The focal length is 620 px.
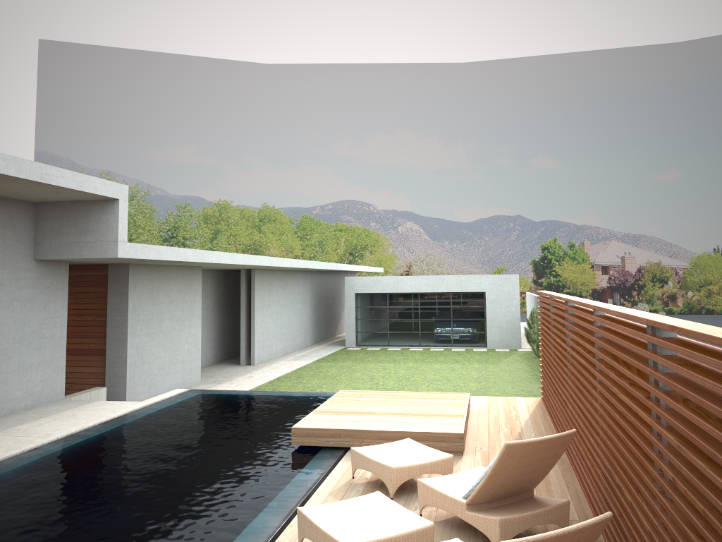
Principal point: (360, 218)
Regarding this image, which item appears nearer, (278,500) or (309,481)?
(278,500)

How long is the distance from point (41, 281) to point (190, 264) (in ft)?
13.0

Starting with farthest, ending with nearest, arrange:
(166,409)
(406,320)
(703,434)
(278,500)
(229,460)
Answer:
(406,320), (166,409), (229,460), (278,500), (703,434)

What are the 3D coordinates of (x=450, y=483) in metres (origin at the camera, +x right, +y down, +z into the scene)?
(0.74, 2.18, 5.14)

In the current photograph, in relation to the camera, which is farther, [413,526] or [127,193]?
[127,193]

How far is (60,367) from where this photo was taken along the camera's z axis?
34.6 ft

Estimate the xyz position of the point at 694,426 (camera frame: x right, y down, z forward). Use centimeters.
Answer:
(143, 89, 268)

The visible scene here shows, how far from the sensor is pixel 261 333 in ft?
65.2

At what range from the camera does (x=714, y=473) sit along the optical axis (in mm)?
2313

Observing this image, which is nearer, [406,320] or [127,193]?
[127,193]

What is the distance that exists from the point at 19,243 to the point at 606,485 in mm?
8926

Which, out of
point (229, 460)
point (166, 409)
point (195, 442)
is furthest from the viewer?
point (166, 409)

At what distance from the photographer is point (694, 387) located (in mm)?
2660

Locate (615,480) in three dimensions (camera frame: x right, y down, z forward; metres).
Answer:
(1.70, 1.74, 4.15)

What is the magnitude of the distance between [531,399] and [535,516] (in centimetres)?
584

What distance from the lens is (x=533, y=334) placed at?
20.6 metres

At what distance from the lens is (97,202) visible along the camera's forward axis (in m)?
9.87

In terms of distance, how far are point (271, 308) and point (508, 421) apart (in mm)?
13319

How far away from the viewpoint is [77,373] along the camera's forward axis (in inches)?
510

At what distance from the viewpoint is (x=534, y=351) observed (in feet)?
67.6

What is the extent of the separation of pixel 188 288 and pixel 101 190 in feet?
20.3

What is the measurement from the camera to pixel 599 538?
15.3ft

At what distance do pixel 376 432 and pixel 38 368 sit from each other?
6.11m
